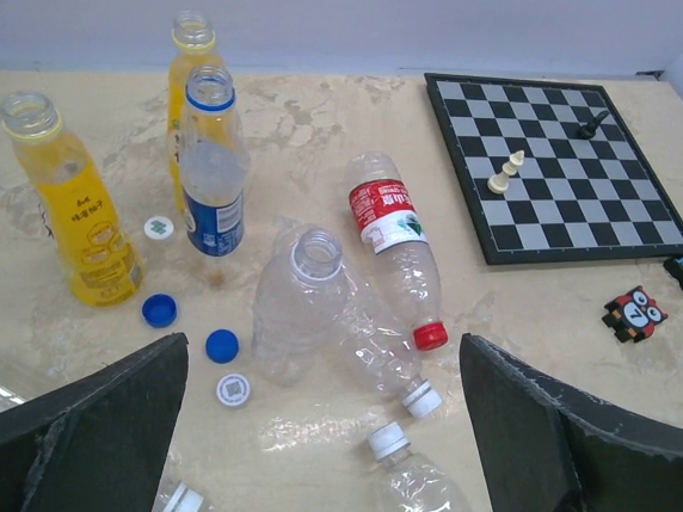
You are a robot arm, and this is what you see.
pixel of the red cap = (432, 334)
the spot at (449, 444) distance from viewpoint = 434 millimetres
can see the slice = nope
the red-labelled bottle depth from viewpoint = 475 millimetres
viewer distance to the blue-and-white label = 372 millimetres
